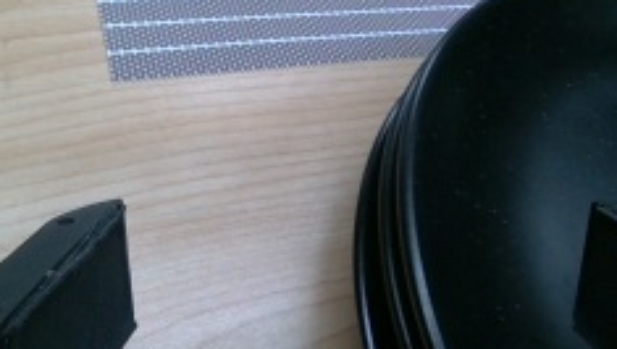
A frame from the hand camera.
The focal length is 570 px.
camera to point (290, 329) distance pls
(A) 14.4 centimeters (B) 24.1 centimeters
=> (A) 14.4 centimeters
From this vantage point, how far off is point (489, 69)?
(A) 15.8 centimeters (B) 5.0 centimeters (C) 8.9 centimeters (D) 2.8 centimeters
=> (A) 15.8 centimeters
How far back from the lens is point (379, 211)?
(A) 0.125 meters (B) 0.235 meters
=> (A) 0.125 meters
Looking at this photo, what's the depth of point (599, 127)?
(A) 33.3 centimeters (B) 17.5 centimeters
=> (B) 17.5 centimeters
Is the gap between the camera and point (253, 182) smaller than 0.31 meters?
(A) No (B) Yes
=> (B) Yes
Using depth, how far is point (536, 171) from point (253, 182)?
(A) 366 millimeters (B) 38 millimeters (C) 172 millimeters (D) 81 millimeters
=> (D) 81 millimeters
